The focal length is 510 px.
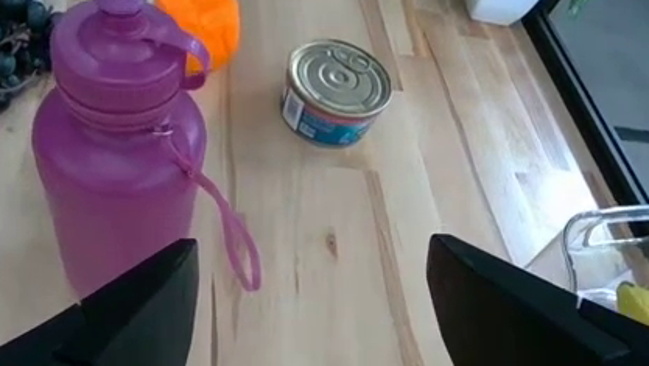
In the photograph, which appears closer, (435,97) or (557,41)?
(435,97)

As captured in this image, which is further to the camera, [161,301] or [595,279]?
[595,279]

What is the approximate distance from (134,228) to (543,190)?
36.7 centimetres

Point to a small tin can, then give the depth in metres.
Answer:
(336, 94), 0.392 metres

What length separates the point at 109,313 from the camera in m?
0.07

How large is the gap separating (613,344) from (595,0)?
3.06 meters

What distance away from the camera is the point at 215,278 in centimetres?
32.0

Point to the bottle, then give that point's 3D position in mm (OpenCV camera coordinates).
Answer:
[115, 159], at (-80, -9, 188)

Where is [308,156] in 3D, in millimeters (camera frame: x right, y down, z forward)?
(-13, -21, 402)

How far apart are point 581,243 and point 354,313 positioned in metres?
0.15

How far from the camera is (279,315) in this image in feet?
1.05

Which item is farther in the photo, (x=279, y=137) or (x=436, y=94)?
(x=436, y=94)

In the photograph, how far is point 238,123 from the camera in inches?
15.73

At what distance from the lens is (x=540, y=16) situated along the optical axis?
601 millimetres

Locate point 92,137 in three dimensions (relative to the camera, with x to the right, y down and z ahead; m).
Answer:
(-0.087, -0.017, 0.181)

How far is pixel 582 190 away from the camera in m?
0.47

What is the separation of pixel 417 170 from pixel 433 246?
12.83 inches

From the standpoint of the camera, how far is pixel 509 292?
0.08m

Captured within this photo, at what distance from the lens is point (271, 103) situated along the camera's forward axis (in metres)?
0.42
